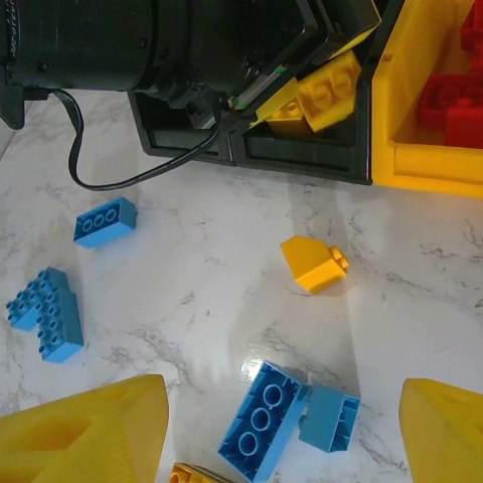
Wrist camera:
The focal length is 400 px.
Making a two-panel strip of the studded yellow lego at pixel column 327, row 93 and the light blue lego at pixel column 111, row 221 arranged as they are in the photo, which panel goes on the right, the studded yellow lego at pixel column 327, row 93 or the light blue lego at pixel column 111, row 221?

the studded yellow lego

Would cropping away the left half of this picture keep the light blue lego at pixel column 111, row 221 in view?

no

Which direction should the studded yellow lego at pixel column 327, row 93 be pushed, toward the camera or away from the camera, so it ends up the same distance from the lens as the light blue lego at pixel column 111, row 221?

away from the camera

